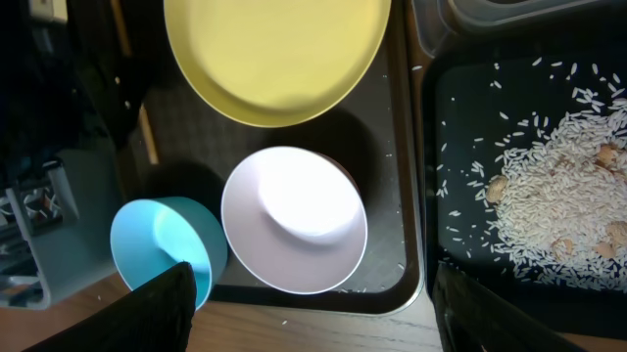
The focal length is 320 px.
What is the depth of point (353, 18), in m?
0.234
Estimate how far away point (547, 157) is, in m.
0.216
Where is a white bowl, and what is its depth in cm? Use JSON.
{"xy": [295, 220], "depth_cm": 29.1}
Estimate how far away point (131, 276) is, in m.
0.324
